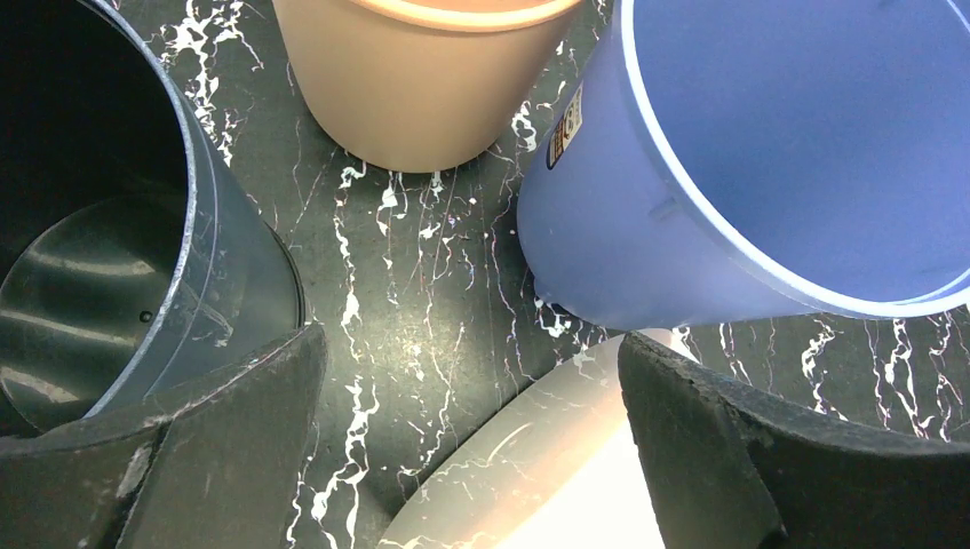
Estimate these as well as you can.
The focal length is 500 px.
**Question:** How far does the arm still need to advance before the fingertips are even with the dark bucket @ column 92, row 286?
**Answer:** 16.6 cm

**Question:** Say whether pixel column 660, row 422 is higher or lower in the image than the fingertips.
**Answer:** lower

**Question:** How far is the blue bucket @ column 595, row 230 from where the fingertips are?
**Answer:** 17.3 cm

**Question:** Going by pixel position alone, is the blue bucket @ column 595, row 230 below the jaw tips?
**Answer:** no

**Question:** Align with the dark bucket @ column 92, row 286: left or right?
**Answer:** left

